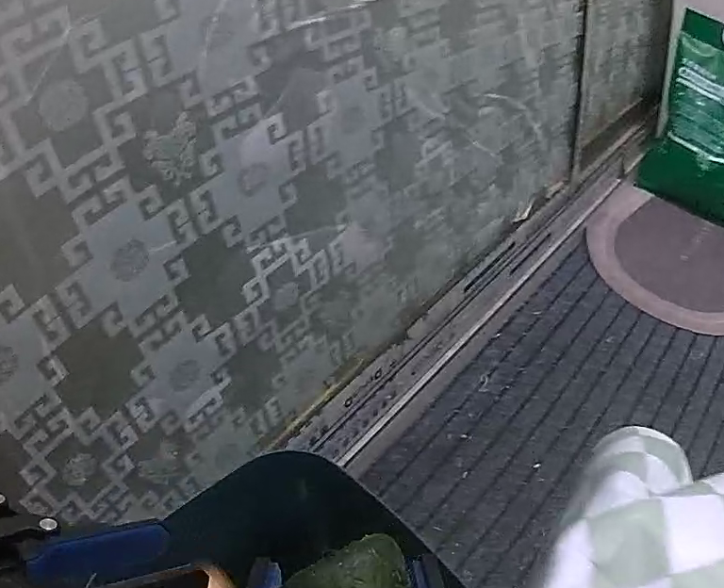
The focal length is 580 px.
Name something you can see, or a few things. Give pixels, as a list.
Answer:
- scrap [217, 585]

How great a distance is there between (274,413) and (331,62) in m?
0.333

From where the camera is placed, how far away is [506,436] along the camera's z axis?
720 mm

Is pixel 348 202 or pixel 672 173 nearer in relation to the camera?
pixel 348 202

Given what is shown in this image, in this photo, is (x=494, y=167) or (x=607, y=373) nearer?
(x=494, y=167)

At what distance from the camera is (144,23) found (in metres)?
0.304

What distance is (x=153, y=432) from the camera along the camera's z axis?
0.434 m

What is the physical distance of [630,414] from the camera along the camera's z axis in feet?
2.393

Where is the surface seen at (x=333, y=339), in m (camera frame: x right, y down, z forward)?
(-0.029, 0.046, 0.588)

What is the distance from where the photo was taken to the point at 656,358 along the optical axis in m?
0.799

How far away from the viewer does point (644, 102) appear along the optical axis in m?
1.226

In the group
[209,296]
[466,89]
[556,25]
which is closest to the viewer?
[209,296]

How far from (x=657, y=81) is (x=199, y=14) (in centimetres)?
131.3

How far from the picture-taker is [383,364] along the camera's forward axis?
2.209ft

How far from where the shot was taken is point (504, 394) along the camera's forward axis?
0.773m

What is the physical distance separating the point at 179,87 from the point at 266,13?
8.4 cm

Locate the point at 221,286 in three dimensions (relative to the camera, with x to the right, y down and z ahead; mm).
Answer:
(-108, -7, 439)

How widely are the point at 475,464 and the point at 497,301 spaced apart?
25.1cm
